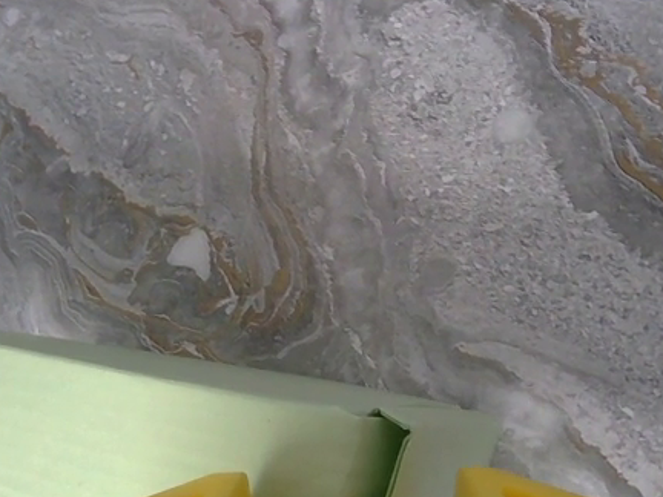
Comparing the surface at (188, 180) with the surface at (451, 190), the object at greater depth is the surface at (188, 180).
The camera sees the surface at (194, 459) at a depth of 100 mm.
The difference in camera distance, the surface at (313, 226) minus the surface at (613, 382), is 50 mm.
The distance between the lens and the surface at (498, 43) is 205 mm.
